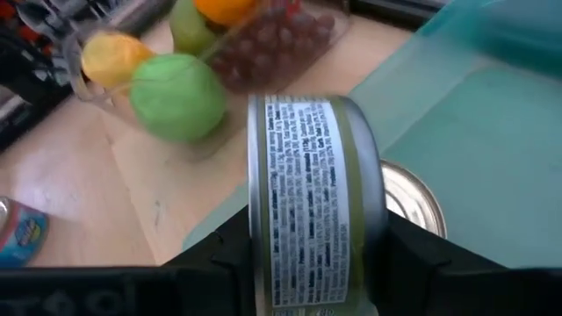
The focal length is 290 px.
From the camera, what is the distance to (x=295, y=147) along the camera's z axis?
7.1 cm

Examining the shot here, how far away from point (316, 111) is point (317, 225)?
0.030 metres

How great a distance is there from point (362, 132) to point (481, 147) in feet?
0.461

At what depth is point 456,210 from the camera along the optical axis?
0.161m

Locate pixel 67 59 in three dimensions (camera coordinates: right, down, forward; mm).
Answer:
(-196, -92, 256)

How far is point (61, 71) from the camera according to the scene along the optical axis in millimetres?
464

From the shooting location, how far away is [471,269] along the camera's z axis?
0.183ft

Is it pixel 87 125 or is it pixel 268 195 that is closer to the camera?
pixel 268 195

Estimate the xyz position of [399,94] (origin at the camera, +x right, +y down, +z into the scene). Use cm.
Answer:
(8.7, -5.0, 21.4)

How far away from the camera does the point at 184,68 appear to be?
22.6cm

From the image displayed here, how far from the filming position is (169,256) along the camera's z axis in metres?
0.225

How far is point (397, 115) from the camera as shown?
0.206 m

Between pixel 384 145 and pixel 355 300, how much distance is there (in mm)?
141

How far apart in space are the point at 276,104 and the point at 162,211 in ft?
0.692

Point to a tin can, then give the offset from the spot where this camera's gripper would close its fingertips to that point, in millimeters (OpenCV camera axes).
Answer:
(312, 202), offset (-3, -8, -39)

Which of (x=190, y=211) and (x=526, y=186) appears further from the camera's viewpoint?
(x=190, y=211)

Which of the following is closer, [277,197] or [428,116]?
[277,197]

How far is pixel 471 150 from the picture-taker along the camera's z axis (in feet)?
0.570
